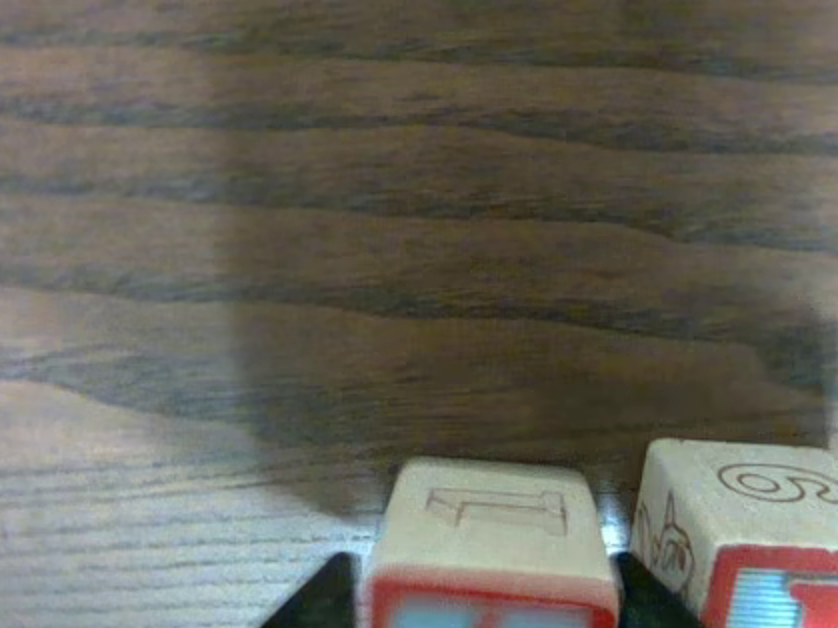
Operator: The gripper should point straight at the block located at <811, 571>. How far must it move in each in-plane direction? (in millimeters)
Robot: 40 right and 18 up
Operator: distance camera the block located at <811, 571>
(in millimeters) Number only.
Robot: 74
